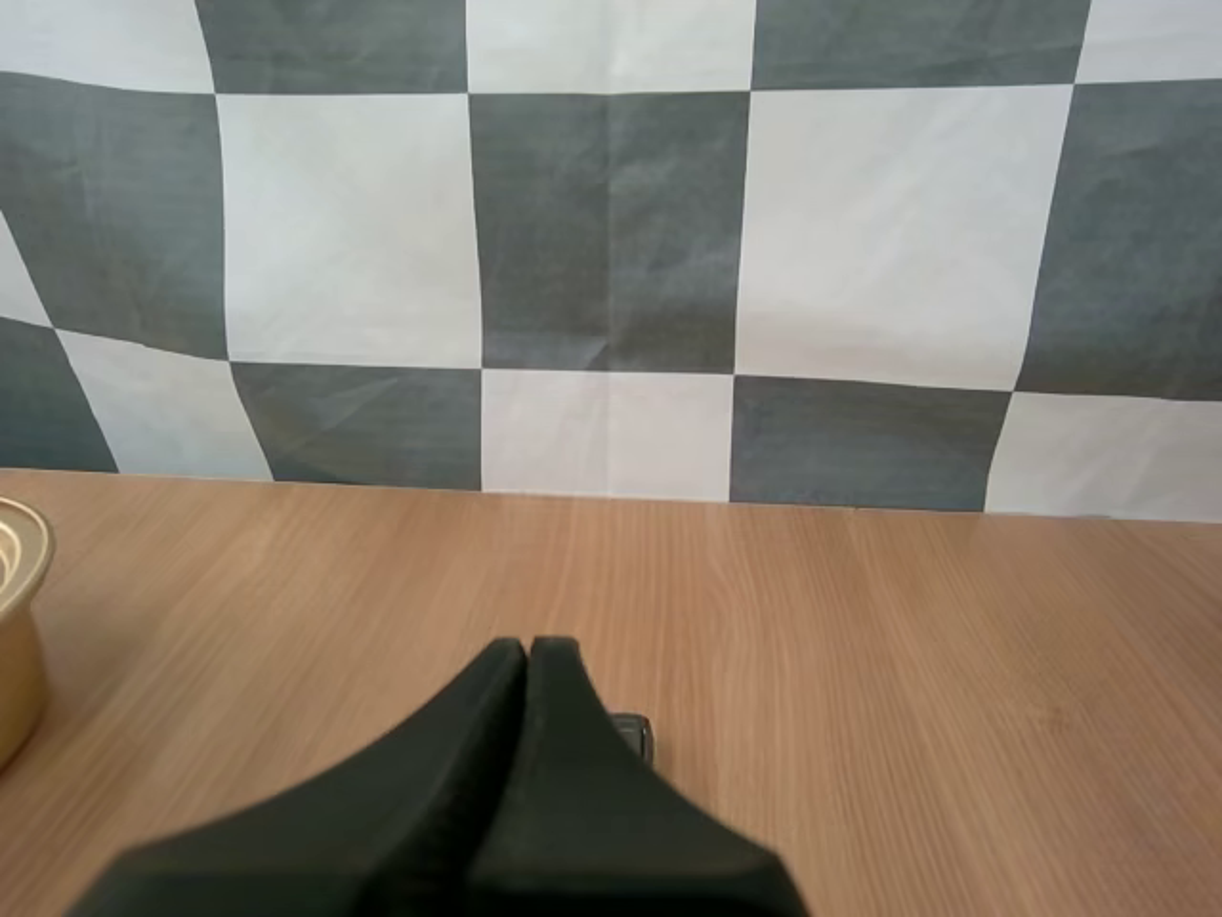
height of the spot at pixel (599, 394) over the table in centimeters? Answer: ~6.0 cm
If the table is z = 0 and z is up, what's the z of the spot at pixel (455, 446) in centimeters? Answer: ~2.6 cm
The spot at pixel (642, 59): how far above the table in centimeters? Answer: ~24.5 cm
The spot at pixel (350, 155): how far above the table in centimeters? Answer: ~19.5 cm
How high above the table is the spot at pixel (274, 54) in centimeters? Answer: ~24.7 cm
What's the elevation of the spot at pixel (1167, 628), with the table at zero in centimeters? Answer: ~0.0 cm
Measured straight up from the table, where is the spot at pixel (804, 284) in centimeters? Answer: ~13.2 cm
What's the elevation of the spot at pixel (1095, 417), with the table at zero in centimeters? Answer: ~6.7 cm
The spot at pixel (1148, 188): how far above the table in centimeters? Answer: ~18.9 cm
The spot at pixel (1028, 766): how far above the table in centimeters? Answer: ~0.0 cm
